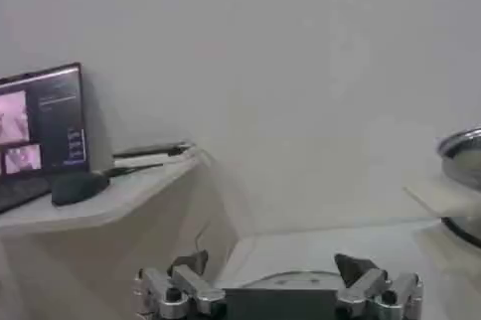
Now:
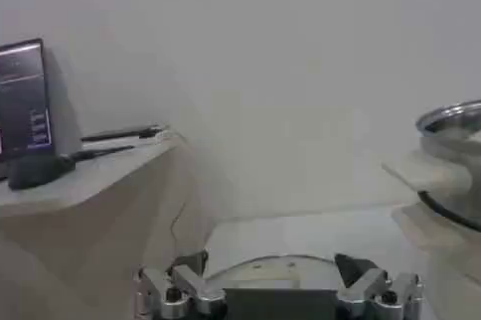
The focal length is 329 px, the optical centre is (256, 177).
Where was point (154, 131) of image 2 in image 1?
[181, 149]
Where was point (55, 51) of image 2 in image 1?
[92, 74]
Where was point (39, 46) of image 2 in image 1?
[77, 70]
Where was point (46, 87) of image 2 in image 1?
[82, 108]
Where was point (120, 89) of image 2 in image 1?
[150, 109]
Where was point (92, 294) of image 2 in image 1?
[119, 304]
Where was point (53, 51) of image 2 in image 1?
[90, 74]
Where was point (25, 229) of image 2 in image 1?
[58, 239]
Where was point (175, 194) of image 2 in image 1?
[200, 208]
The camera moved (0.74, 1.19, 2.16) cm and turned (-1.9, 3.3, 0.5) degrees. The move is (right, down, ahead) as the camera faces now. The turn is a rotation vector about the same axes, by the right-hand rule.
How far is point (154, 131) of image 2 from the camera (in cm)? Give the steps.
In image 1: (181, 149)
Lens distortion: small
Without the rotation = (181, 149) rotated by (1.9, -3.3, -0.5) degrees = (160, 138)
Shift in y = 138 - 131 = 7 px, too small to triangulate
Estimated depth ≈ 65.1 cm
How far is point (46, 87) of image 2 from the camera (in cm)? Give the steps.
In image 1: (82, 108)
Lens distortion: small
Without the rotation = (82, 108) rotated by (1.9, -3.3, -0.5) degrees = (55, 96)
Shift in x = 55 - 46 = 9 px, too small to triangulate
Estimated depth ≈ 68.3 cm
